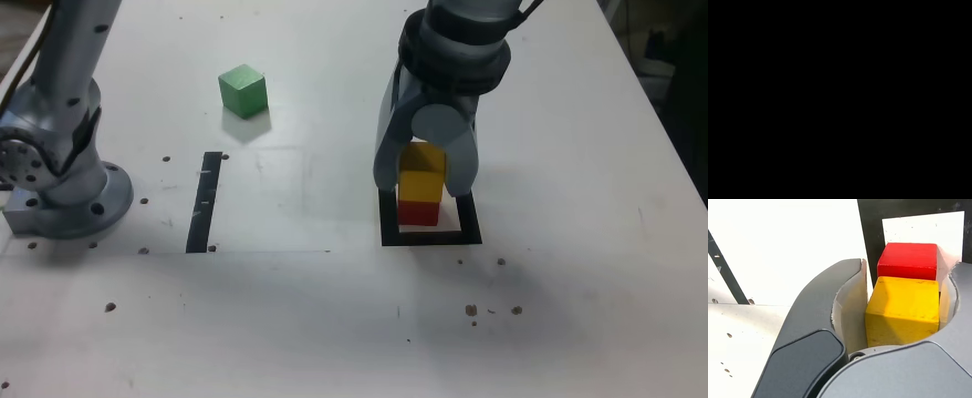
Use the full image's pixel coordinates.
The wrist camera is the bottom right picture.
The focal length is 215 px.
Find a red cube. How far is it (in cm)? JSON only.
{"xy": [908, 260], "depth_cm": 14.6}
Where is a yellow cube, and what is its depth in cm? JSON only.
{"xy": [903, 310], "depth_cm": 11.5}
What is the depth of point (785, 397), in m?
0.058
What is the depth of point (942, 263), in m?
0.179
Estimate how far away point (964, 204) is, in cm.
15.2
